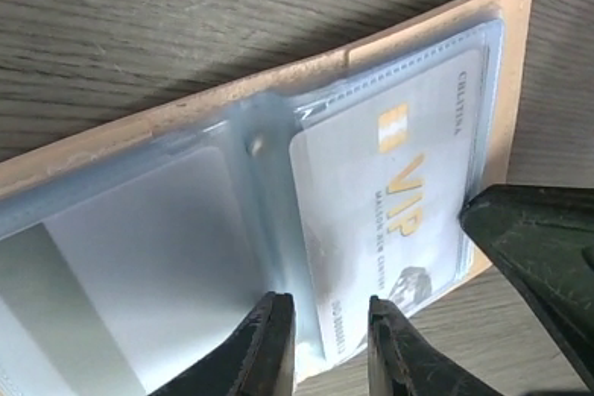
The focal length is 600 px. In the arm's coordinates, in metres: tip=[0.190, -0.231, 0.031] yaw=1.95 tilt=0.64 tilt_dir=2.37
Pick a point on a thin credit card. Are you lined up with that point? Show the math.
Thin credit card: pixel (382, 167)
Going straight down, the gripper lands at: (311, 291)
Gap right in the picture ≈ 0.022 m
Gap up in the picture ≈ 0.030 m
Picture right, in the arm's axes = (cos(yaw), sin(yaw)) = (cos(1.95), sin(1.95)) = (-0.370, 0.929)
Picture up, in the arm's axes = (-sin(yaw), cos(yaw)) = (-0.929, -0.370)
Move = gap right × picture right + gap up × picture up = 0.022 × (-0.370, 0.929) + 0.030 × (-0.929, -0.370) = (-0.036, 0.009) m
Target = tip + move = (0.190, -0.231) + (-0.036, 0.009) = (0.154, -0.222) m
Distance to move = √((-0.036)² + 0.009²) = 0.037 m
Lined up (within 0.02 m)? 0.037 ≥ 0.02, so no
